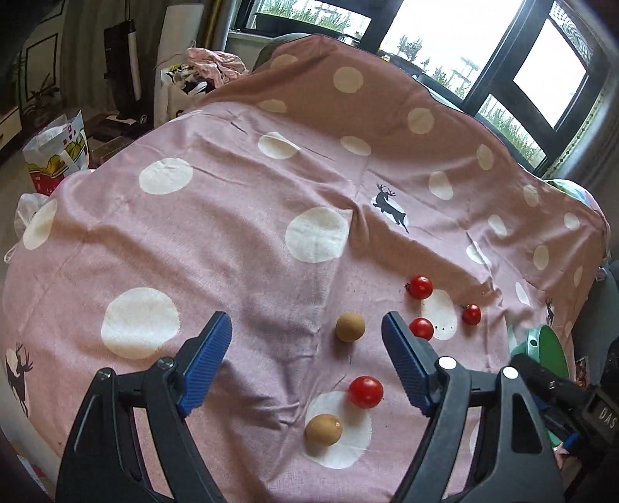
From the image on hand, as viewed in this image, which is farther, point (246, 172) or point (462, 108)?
point (462, 108)

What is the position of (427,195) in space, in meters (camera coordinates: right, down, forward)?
(0.228, -0.112, 0.415)

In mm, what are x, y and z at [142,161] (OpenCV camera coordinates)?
(-217, -117, 233)

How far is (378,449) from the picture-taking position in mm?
143

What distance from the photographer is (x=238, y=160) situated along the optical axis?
284mm

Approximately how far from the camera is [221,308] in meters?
0.181

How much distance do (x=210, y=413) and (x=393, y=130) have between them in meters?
0.569

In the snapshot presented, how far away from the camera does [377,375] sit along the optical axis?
0.189m

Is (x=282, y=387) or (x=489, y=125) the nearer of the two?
(x=282, y=387)

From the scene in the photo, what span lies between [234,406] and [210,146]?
0.305 metres

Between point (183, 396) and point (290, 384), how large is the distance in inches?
3.63

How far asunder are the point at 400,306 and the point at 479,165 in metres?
0.461

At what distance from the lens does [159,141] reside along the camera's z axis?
0.873ft

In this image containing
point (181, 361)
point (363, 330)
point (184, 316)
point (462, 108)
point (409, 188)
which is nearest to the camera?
point (181, 361)

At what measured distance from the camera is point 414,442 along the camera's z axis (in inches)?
6.00

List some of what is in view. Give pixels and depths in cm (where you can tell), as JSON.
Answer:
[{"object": "white shopping bag", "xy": [53, 151]}, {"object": "pink cloth", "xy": [232, 232], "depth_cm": 22.4}]

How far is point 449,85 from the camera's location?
0.827 meters

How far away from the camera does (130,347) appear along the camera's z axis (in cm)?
12.8
